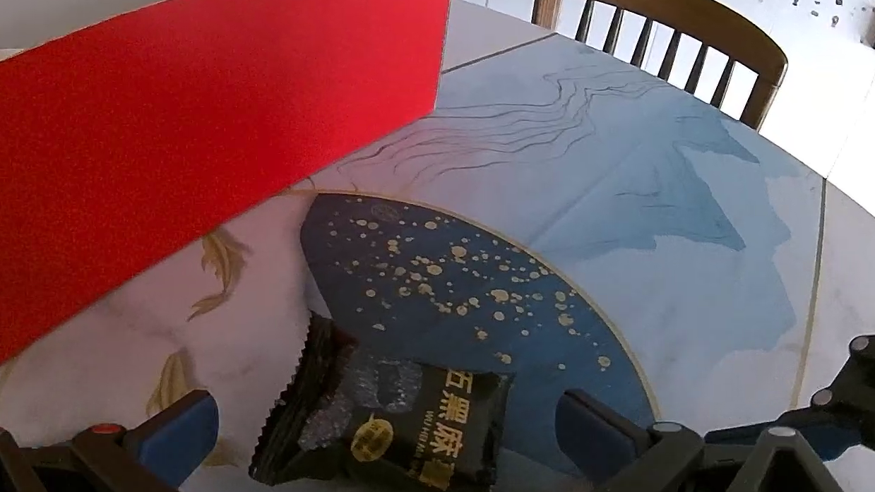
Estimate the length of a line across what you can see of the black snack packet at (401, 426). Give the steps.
Physical span: about 6.3 cm
Endpoints: (279, 396), (498, 451)
Span in the image = sqrt((498 - 279)^2 + (451 - 396)^2) = 226 px
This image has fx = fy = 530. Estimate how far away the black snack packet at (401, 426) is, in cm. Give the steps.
Distance = focal length * physical span / span in the image = 530 * 6.3 / 226 = 14.8 cm
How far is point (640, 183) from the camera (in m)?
0.286
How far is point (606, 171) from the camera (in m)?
0.292
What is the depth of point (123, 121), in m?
0.161
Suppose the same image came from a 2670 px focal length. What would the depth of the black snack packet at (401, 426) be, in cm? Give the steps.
Distance = focal length * physical span / span in the image = 2670 * 6.3 / 226 = 74.4 cm
